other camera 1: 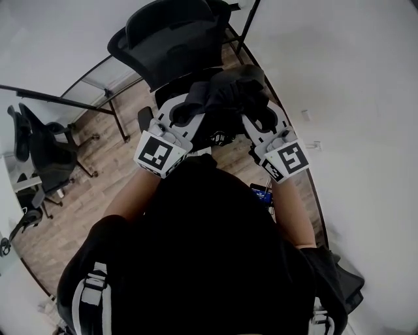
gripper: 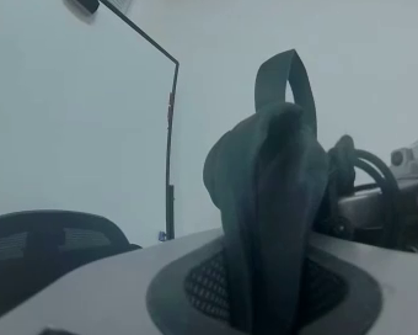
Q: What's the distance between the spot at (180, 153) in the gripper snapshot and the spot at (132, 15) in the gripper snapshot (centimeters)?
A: 93.3 centimeters
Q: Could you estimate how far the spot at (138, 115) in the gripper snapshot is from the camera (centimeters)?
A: 69.6 centimeters
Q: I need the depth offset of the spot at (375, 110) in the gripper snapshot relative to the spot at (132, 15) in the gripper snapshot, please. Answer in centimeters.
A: -31.5 centimeters
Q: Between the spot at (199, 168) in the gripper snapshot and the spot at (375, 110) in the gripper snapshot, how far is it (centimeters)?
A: 95.9 centimeters
